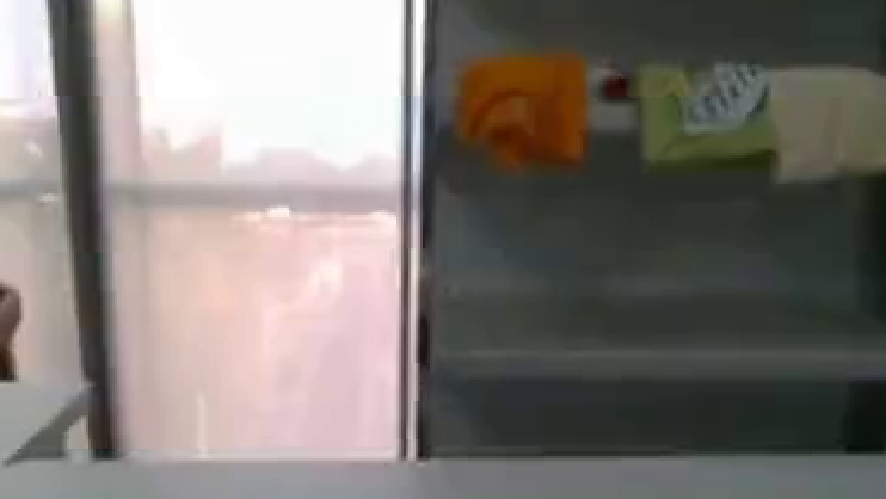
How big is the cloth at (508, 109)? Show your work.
Physical size ~ 17.8 cm
Endpoints: (457, 109), (586, 109)
Size in the image = 586 - 457 = 129 px
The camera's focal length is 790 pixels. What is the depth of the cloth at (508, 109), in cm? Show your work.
Distance from the camera = focal length * physical size / size in the image = 790 * 17.8 / 129 = 109.0 cm
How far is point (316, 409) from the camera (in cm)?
179.9
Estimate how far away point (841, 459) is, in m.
0.66
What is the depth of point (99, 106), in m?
1.63
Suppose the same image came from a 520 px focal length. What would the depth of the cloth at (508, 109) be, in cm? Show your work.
Distance from the camera = focal length * physical size / size in the image = 520 * 17.8 / 129 = 71.8 cm
